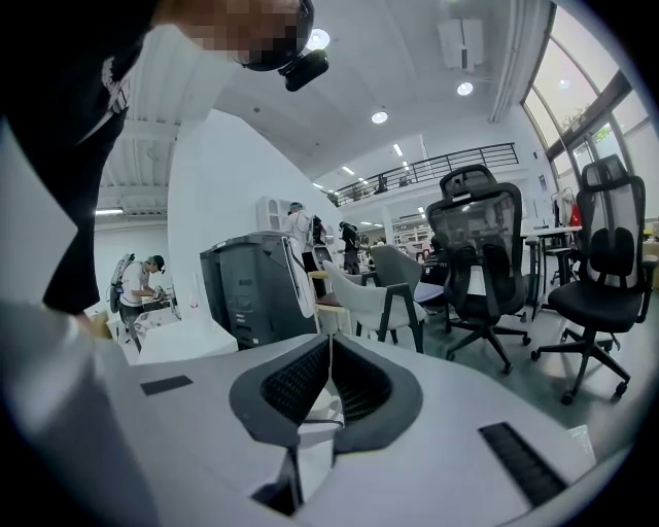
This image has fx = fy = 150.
the surface at [214, 139] depth (from camera) (feet): 6.0
the surface at [332, 214] depth (from camera) (feet): 14.5
the surface at [403, 155] depth (from camera) (feet): 18.2
the surface at [196, 347] depth (from camera) (feet): 1.7
the surface at [401, 172] depth (from camera) (feet): 16.6
